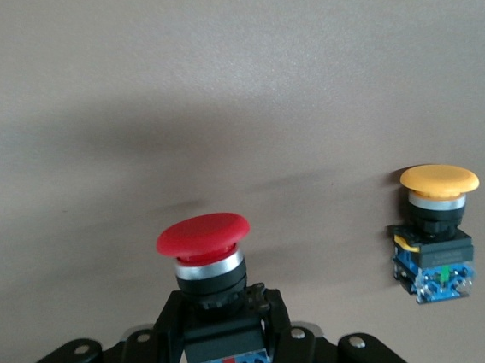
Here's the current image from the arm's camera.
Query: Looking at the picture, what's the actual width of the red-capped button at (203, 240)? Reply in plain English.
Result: About 39 mm.
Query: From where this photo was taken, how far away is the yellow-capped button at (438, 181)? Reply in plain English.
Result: Maybe 174 mm.
